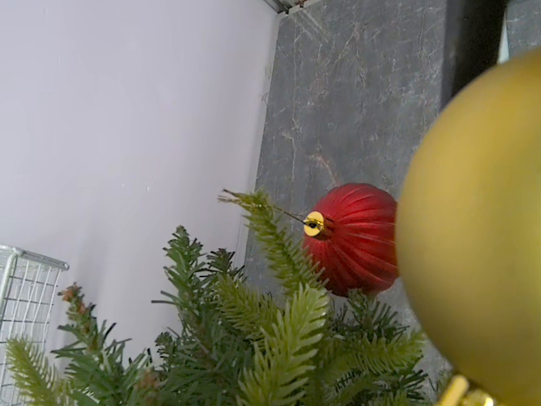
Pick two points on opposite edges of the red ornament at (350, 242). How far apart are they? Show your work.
True span ≈ 5.0 cm
Endpoints: (349, 184), (351, 290)
Span in the image = √((351 - 349)² + (290 - 184)²) = 106 px
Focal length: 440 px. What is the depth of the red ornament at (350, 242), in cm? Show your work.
Distance from the camera = focal length · true span / span in the image = 440 · 5.0 / 106 = 20.8 cm
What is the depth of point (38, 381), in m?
0.195
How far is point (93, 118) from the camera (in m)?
0.481
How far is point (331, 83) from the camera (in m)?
0.563
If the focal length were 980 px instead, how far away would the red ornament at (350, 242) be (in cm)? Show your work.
Distance from the camera = focal length · true span / span in the image = 980 · 5.0 / 106 = 46.2 cm
